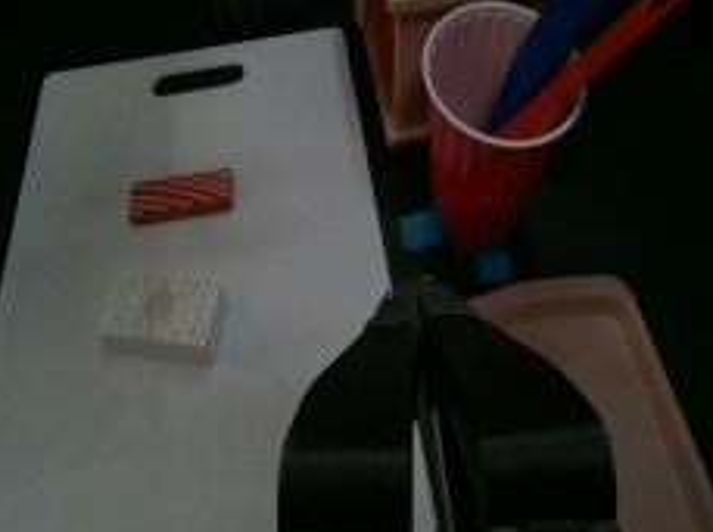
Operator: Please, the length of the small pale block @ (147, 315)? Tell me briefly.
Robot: The object referred to as the small pale block @ (147, 315) is roughly 8.4 centimeters long.
